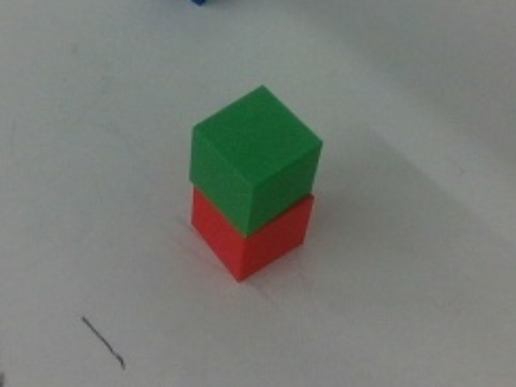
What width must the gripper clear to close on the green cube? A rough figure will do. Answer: 65 millimetres
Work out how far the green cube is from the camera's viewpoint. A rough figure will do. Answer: 498 millimetres
